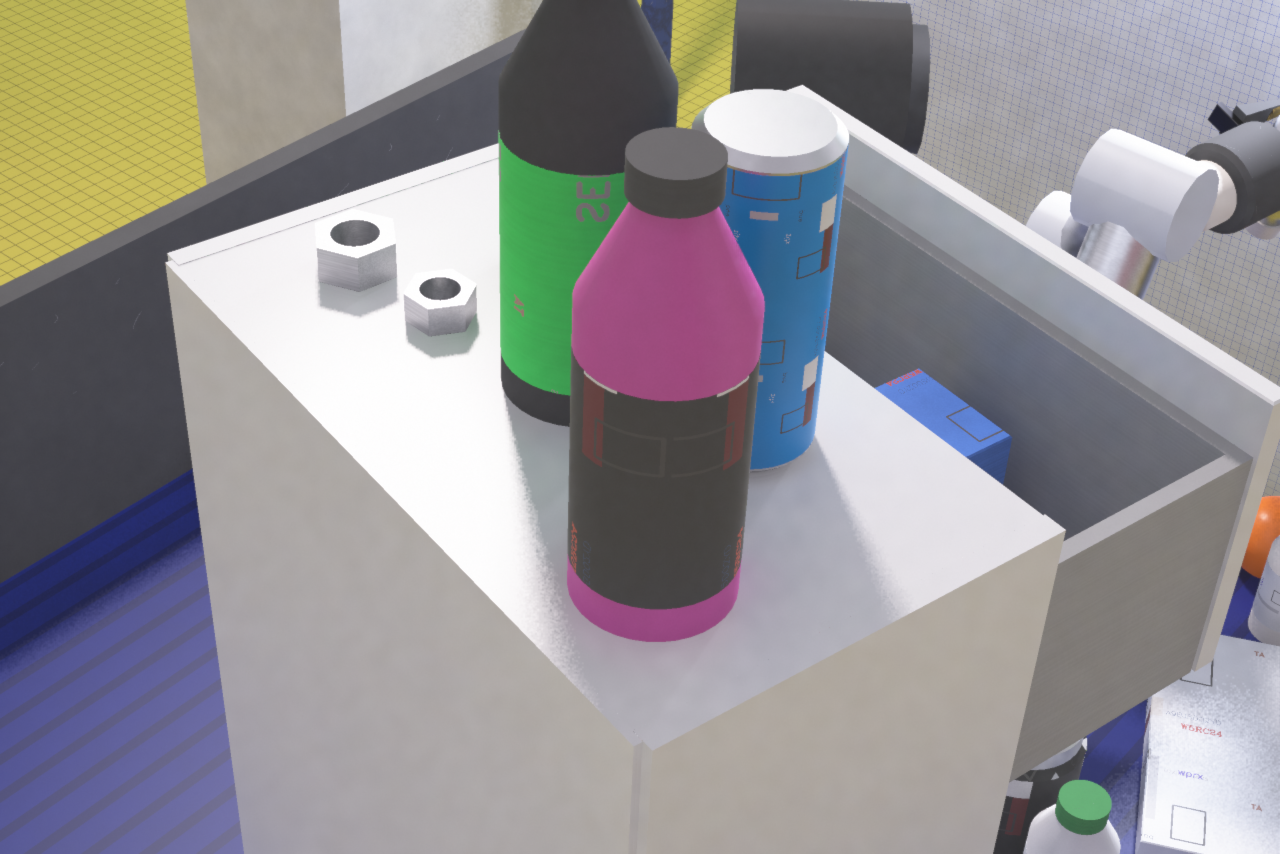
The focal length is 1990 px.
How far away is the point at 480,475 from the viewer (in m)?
0.724

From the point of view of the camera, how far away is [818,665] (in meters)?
0.656

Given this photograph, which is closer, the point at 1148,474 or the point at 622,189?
the point at 622,189

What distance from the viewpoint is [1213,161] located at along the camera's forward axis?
136.2cm

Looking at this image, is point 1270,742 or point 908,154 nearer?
point 908,154

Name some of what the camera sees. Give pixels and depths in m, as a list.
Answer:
- nut (356,250): 0.806 m

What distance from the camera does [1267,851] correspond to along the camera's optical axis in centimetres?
122.5

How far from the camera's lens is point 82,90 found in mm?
3413

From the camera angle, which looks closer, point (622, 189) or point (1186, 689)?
point (622, 189)

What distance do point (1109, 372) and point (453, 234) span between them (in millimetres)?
289

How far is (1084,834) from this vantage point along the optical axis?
3.705 feet

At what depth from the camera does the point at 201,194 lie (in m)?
1.411

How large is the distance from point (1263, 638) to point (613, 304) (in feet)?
3.100

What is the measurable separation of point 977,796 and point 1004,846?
453mm

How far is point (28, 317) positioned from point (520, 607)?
0.755 metres

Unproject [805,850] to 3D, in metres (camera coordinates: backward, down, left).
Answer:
(-0.719, 0.153, -0.060)

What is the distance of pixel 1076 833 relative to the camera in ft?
3.707

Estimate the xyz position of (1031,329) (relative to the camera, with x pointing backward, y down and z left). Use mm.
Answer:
(-887, -43, -175)
